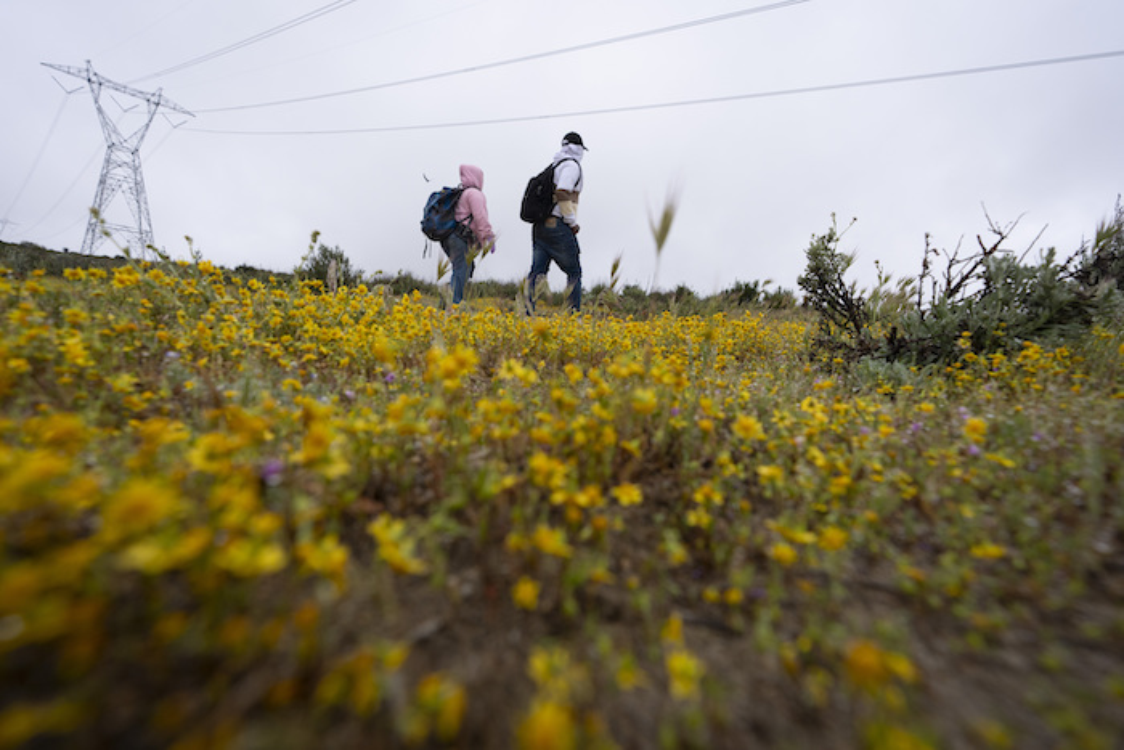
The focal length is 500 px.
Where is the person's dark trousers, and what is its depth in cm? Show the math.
Position in the image: (561, 254)
Endpoints: (548, 219), (574, 310)
Span in the image = √((574 − 548)² + (310 − 219)²) = 95 px
Actual span ≈ 90.9 cm
Depth = focal length × actual span / span in the image = 500 × 90.9 / 95 = 478.4 cm
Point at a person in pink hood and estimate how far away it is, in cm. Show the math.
Position in the image: (469, 230)
Endpoints: (458, 304), (477, 167)
Span in the image = √((477 − 458)² + (304 − 167)²) = 138 px
Actual span ≈ 133.6 cm
Depth = focal length × actual span / span in the image = 500 × 133.6 / 138 = 484.1 cm
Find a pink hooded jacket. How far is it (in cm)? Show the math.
Position in the image: (474, 206)
Endpoints: (466, 164), (484, 246)
Span in the image = √((484 − 466)² + (246 − 164)²) = 84 px
Actual span ≈ 80.5 cm
Depth = focal length × actual span / span in the image = 500 × 80.5 / 84 = 479.2 cm
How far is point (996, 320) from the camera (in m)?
3.28
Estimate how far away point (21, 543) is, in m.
1.45
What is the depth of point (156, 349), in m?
2.50
